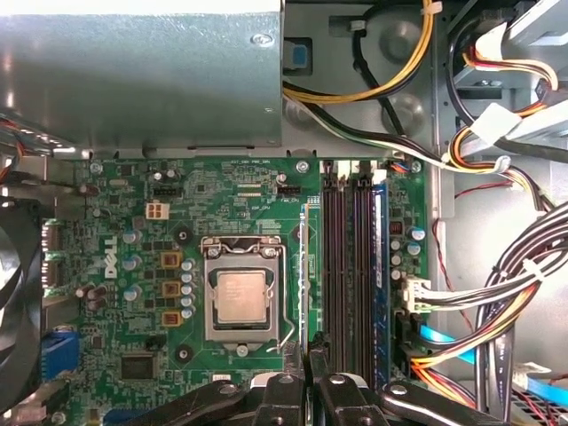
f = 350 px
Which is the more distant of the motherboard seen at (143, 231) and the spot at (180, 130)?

the motherboard seen at (143, 231)

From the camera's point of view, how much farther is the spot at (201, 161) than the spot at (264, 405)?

roughly 13.8 cm

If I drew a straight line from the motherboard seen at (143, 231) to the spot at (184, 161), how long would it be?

roughly 5.2 cm

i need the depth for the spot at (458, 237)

roughly 24.0 cm

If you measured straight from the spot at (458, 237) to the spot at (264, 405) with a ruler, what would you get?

roughly 20.0 cm

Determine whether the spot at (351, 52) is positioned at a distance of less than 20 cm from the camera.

no

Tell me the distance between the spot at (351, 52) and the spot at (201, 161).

roughly 12.6 cm

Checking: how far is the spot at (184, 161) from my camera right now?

roughly 22.6 cm

